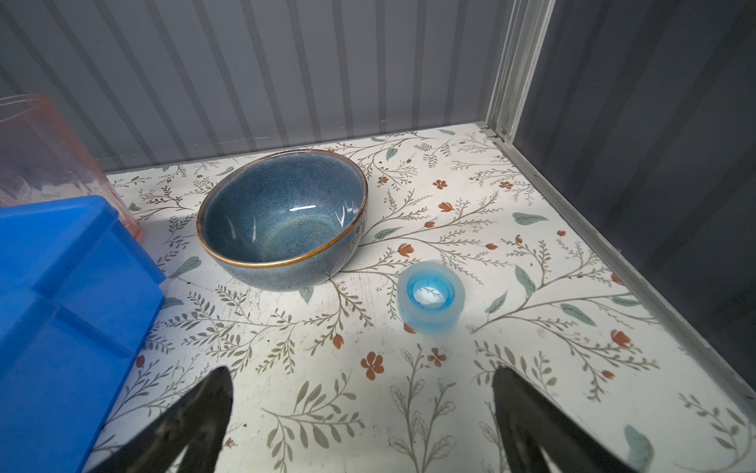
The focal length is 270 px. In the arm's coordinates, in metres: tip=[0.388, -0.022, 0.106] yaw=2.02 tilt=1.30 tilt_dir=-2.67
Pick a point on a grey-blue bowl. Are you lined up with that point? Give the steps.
Grey-blue bowl: pixel (282, 221)
Where the gripper would land if lowered vertically: (372, 446)
Offset right in the image ≈ -0.091 m
Offset up in the image ≈ 0.183 m
Image right, in the arm's axes = (cos(yaw), sin(yaw)) = (cos(2.02), sin(2.02)) = (-0.434, 0.901)
Image up, in the arm's axes = (-sin(yaw), cos(yaw)) = (-0.901, -0.434)
Move = offset right × image right + offset up × image up = -0.091 × (-0.434, 0.901) + 0.183 × (-0.901, -0.434) = (-0.125, -0.161) m
Target = tip + move = (0.388, -0.022) + (-0.125, -0.161) = (0.263, -0.183) m
Distance to move = √((-0.125)² + (-0.161)²) = 0.204 m
Lined up (within 0.02 m)? 0.204 ≥ 0.02, so no
